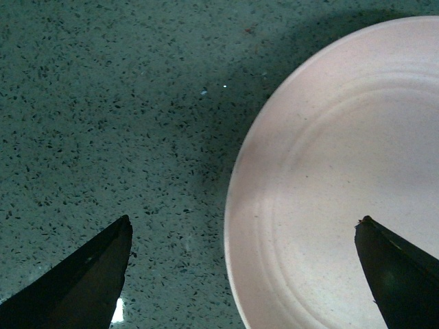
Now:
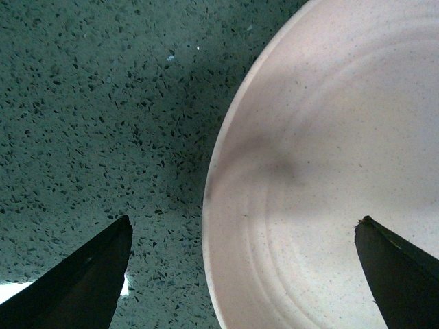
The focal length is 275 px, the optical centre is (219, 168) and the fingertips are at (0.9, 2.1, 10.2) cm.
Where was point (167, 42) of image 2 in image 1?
[202, 81]
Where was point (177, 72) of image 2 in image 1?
[208, 103]
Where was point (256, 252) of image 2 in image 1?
[263, 248]
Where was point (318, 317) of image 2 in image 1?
[313, 308]
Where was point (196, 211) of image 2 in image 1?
[216, 212]
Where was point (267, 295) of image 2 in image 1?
[271, 284]
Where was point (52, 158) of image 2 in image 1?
[107, 163]
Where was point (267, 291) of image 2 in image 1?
[271, 281]
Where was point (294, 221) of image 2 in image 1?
[295, 223]
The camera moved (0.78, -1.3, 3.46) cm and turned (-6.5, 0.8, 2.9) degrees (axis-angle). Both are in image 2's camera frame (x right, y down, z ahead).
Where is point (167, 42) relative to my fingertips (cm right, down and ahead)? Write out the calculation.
In image 1: (202, 81)
Lens distortion: small
Without the rotation = (202, 81) rotated by (6.5, -0.8, -2.9) degrees = (192, 46)
Shift in x = 192 − 167 = 25 px
Pixels from centre = 192 − 219 = -27 px
Depth = (focal length × move right − pixels from centre × move ahead) / shift = (275 × 0.78 − (-27) × 3.46) / 25 = (214.5 − (-93.42)) / 25 = 307.92 / 25 = 12.3 cm
Right of the camera = (x − centre x) × depth / focal length = (167 − 219) × 12.3 / 275 = -2.3 cm
Down from the camera = (y − centre y) × depth / focal length = (42 − 168) × 12.3 / 275 = -5.6 cm
Offset = (right, down, depth) − fingertips = (-2.3, -5.6, 12.3) − (0.9, 2.1, 10.2) = (-3.2, -7.7, 2.1) cm
Between the fingers? no
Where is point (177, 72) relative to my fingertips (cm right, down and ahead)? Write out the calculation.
In image 1: (208, 103)
Lens distortion: small
Without the rotation = (208, 103) rotated by (6.5, -0.8, -2.9) degrees = (200, 70)
Shift in x = 200 − 177 = 23 px
Pixels from centre = 200 − 219 = -19 px
Depth = (focal length × move right − pixels from centre × move ahead) / shift = (275 × 0.78 − (-19) × 3.46) / 23 = (214.5 − (-65.74)) / 23 = 280.24 / 23 = 12.2 cm
Right of the camera = (x − centre x) × depth / focal length = (177 − 219) × 12.2 / 275 = -1.9 cm
Down from the camera = (y − centre y) × depth / focal length = (72 − 168) × 12.2 / 275 = -4.3 cm
Offset = (right, down, depth) − fingertips = (-1.9, -4.3, 12.2) − (0.9, 2.1, 10.2) = (-2.8, -6.4, 2.0) cm
Between the fingers? no
